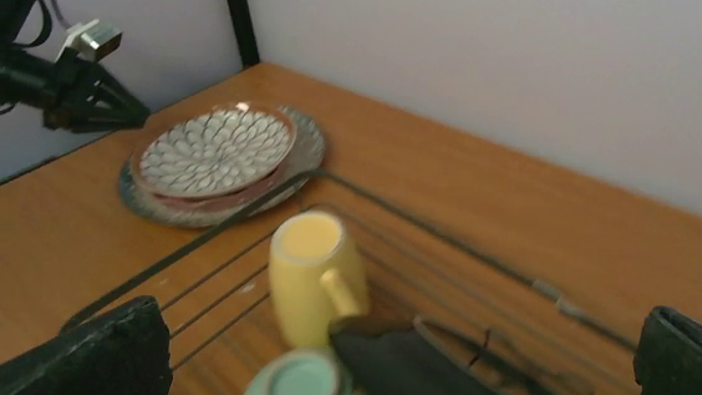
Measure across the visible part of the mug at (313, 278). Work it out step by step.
Real size ≈ 7.4 cm
Edges: (271, 285), (363, 271)
Size in the image = sqrt((363 - 271)^2 + (285 - 271)^2) = 93 px
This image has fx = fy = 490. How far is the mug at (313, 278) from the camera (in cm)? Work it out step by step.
Depth = focal length * real size / size in the image = 490 * 7.4 / 93 = 39.0 cm
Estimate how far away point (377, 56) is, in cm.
77.6
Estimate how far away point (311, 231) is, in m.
0.391
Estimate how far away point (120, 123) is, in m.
0.582
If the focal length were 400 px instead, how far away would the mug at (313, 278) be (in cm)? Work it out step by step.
Depth = focal length * real size / size in the image = 400 * 7.4 / 93 = 31.8 cm
